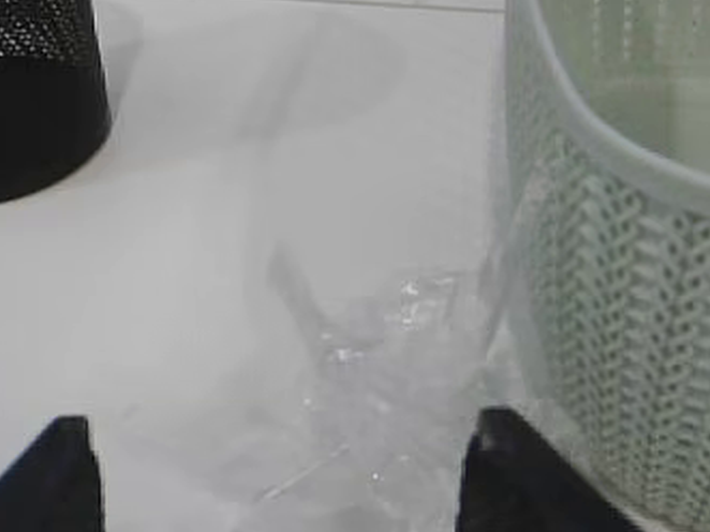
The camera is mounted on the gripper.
Q: What depth does the camera see the point at <550, 112> at?
Options: 7.0 inches | 14.8 inches
A: 7.0 inches
Q: Which one is farther, camera-wise: the point at <511, 31> or the point at <616, 237>?
Options: the point at <511, 31> | the point at <616, 237>
A: the point at <511, 31>
Q: Of the point at <558, 320> and the point at <436, 213>, which sits deeper in the scene?
Options: the point at <558, 320> | the point at <436, 213>
A: the point at <436, 213>
